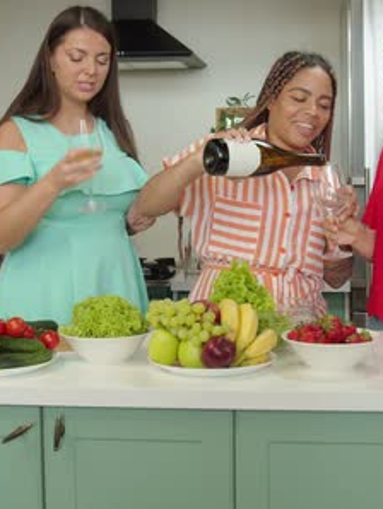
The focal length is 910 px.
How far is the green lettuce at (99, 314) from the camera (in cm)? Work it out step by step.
Edges: (61, 328), (146, 325)
Real span ≈ 18.4 cm
Apparent span = √((146 − 61)² + (328 − 325)²) = 85 px
Distance from the camera = focal length × real span ÷ apparent span = 910 × 18.4 ÷ 85 = 197.0 cm
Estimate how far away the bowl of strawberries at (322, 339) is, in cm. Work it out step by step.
Edges: (289, 329), (363, 360)
Real span ≈ 16.1 cm
Apparent span = √((363 − 289)² + (360 − 329)²) = 80 px
Distance from the camera = focal length × real span ÷ apparent span = 910 × 16.1 ÷ 80 = 183.1 cm
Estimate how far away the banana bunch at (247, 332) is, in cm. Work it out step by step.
Edges: (246, 303), (246, 366)
Real span ≈ 12.8 cm
Apparent span = 366 − 303 = 63 px
Distance from the camera = focal length × real span ÷ apparent span = 910 × 12.8 ÷ 63 = 184.9 cm
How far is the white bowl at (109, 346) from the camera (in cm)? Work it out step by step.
Edges: (63, 339), (146, 336)
Real span ≈ 17.7 cm
Apparent span = √((146 − 63)² + (339 − 336)²) = 83 px
Distance from the camera = focal length × real span ÷ apparent span = 910 × 17.7 ÷ 83 = 194.1 cm
